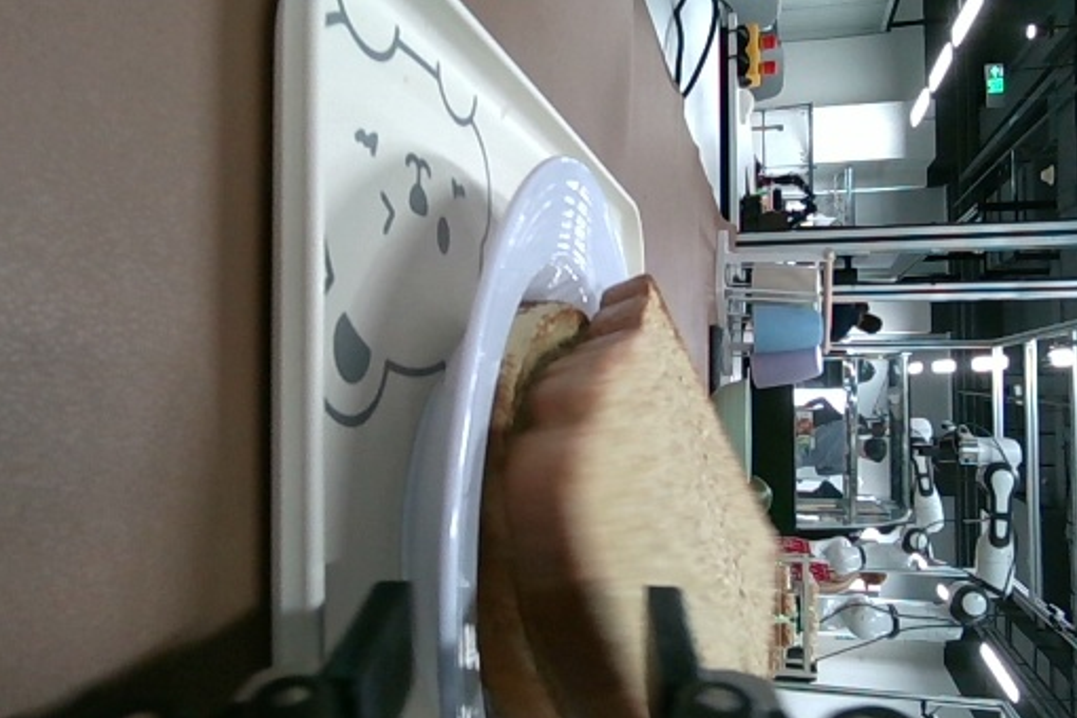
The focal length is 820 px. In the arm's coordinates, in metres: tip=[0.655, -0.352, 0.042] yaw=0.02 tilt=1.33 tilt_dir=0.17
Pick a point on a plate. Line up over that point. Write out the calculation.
Plate: at (556, 241)
Spot straight below the gripper: (527, 654)
Offset right in the picture ≈ 0.064 m
Offset up in the picture ≈ 0.096 m
Picture right, in the arm's axes = (cos(yaw), sin(yaw)) = (cos(0.02), sin(0.02)) = (1.000, 0.020)
Picture up, in the arm's axes = (-sin(yaw), cos(yaw)) = (-0.020, 1.000)
Move = offset right × picture right + offset up × picture up = 0.064 × (1.000, 0.020) + 0.096 × (-0.020, 1.000) = (0.062, 0.097) m
Goal = tip + move = (0.655, -0.352) + (0.062, 0.097) = (0.717, -0.255) m
Distance to move = √(0.062² + 0.097²) = 0.115 m
Lined up before the move (within 0.02 m)? 0.115 ≥ 0.02, so no
